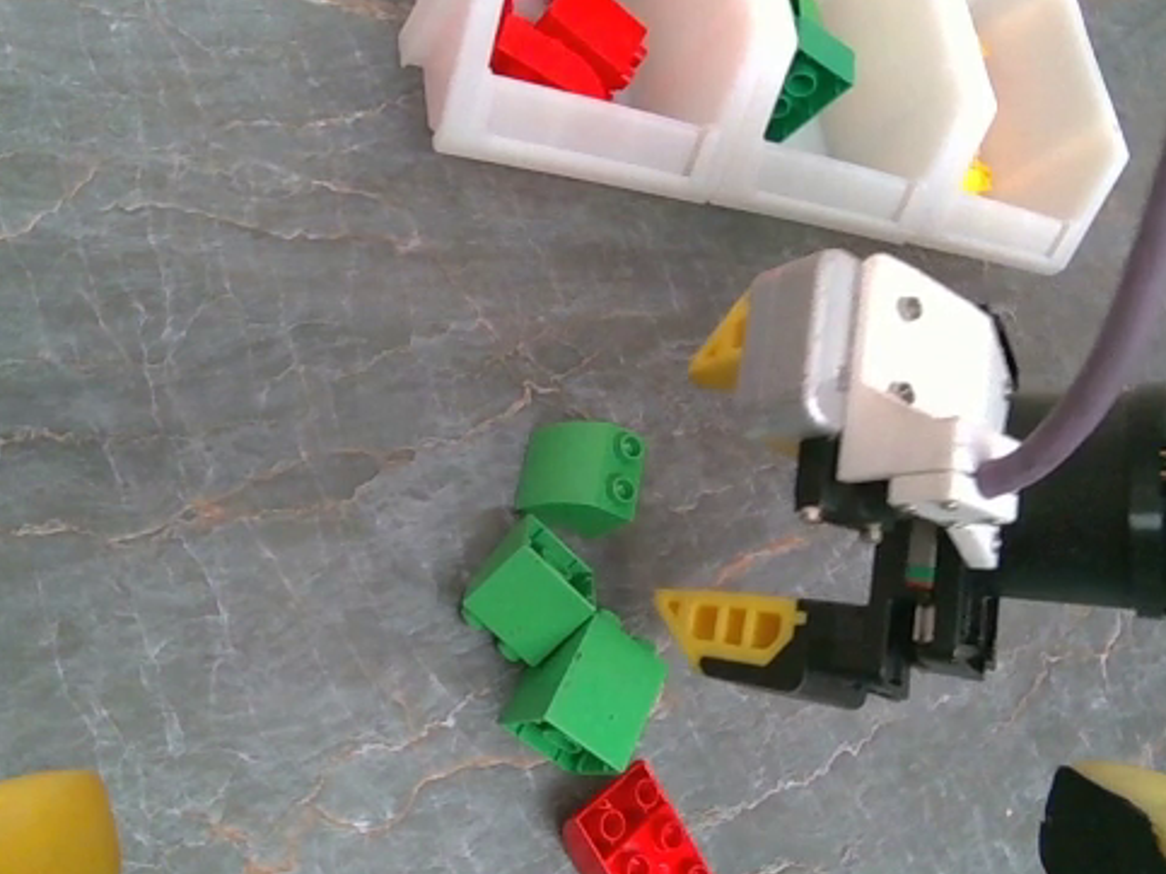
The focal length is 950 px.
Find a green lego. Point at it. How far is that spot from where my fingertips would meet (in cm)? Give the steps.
Where the fingertips would meet: pixel (572, 814), depth ≈ 9.4 cm
Green lego: pixel (580, 708), depth ≈ 28.6 cm
Ahead = object depth - fingertip depth = 28.6 - 9.4 = 19.2 cm
Right of the fingertips ≈ 0.5 cm
Down from the fingertips ≈ 3.9 cm
Distance = sqrt(ahead^2 + right^2 + down^2) = sqrt(19.2^2 + 0.5^2 + 3.9^2) = 19.6 cm
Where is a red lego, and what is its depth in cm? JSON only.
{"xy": [633, 853], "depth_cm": 29.1}
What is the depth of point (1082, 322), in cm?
56.2
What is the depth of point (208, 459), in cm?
28.4
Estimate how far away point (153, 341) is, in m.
0.29
